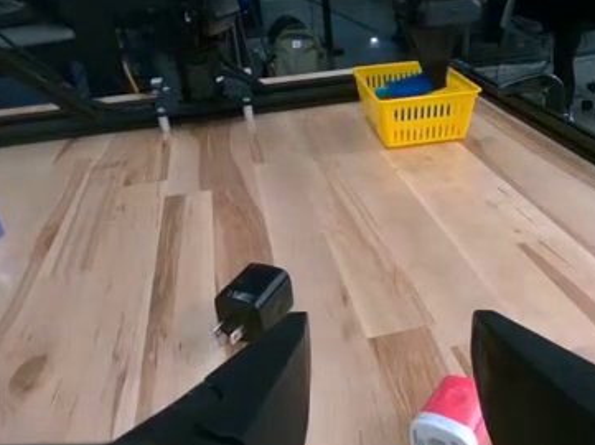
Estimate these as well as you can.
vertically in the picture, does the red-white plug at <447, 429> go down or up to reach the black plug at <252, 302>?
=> up
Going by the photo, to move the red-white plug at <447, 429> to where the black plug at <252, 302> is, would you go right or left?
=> left
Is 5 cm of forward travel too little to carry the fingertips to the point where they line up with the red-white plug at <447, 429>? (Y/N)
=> Y
